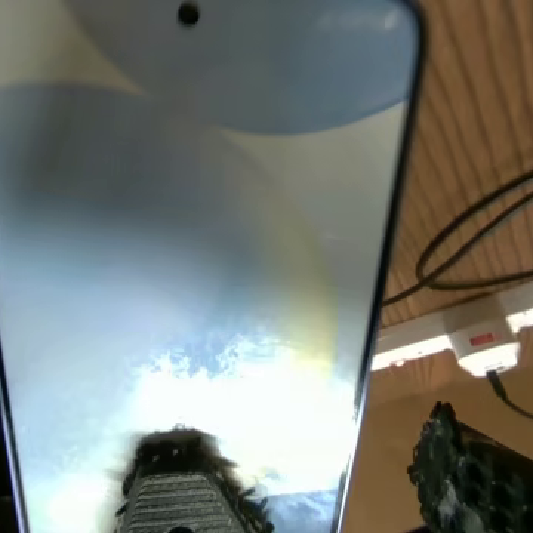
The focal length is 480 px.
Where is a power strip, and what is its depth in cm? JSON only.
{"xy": [473, 330], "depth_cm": 41.4}
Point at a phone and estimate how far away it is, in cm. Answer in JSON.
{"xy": [147, 252], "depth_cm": 7.6}
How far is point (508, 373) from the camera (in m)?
0.740
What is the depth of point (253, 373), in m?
0.086
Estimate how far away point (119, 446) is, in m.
0.100
